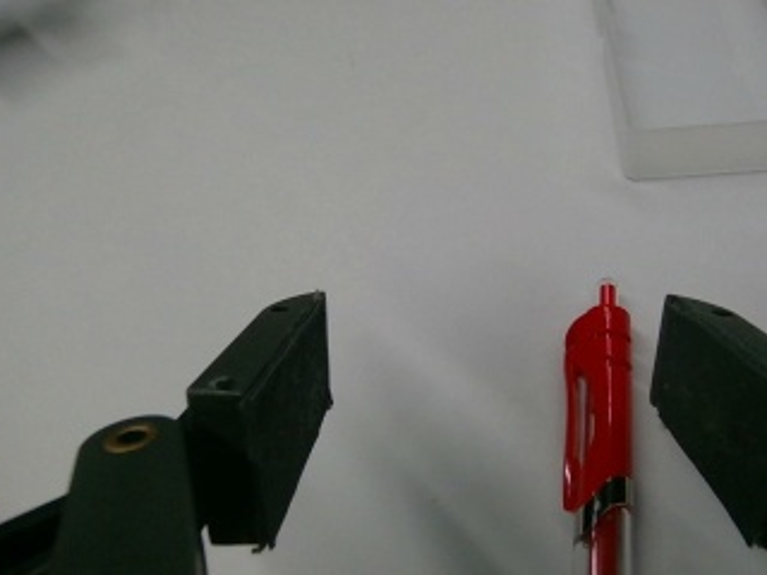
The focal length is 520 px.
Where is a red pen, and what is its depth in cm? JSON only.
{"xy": [598, 408], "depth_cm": 11.8}
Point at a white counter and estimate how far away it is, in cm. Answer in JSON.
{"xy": [296, 156], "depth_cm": 21.3}
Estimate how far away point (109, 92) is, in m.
0.28
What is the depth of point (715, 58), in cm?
20.1
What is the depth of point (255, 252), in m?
0.18
